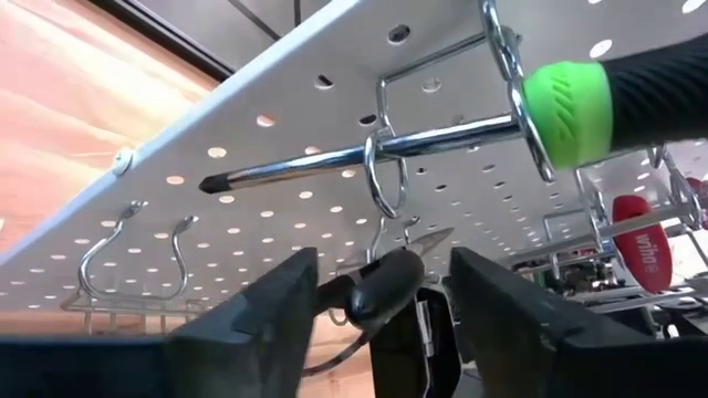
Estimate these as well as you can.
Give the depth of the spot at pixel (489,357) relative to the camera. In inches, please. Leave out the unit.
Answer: 3.2
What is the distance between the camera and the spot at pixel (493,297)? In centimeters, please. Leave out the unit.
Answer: 7.9
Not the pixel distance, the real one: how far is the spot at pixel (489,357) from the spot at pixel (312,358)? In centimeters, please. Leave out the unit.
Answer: 46.5
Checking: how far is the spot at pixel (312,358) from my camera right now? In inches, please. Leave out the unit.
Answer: 19.6
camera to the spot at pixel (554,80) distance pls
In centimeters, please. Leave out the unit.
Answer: 6.4
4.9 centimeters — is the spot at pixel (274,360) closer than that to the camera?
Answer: No
